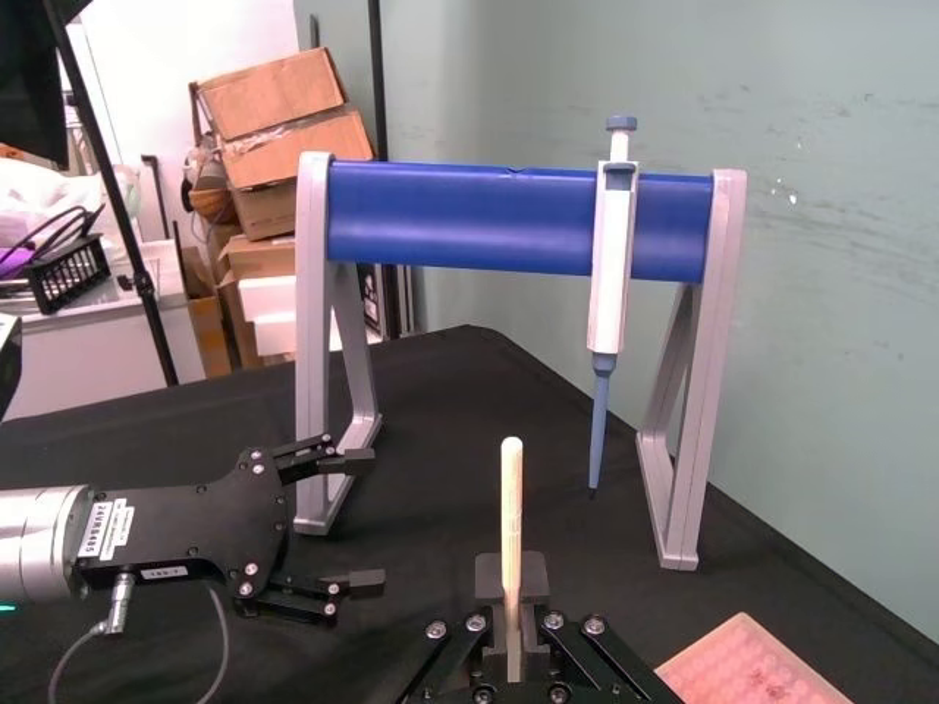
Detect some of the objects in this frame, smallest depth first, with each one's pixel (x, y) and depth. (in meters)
1. pink tip box: [738, 662], 0.301 m
2. blue pipette stand: [687, 230], 0.376 m
3. black tripod pole: [374, 22], 0.923 m
4. black wire basket: [57, 277], 1.020 m
5. white plastic bag: [31, 194], 1.105 m
6. cardboard box: [302, 84], 1.536 m
7. cardboard box: [272, 156], 1.543 m
8. cardboard box: [244, 258], 1.604 m
9. cardboard box: [264, 211], 1.632 m
10. cardboard box: [204, 313], 1.996 m

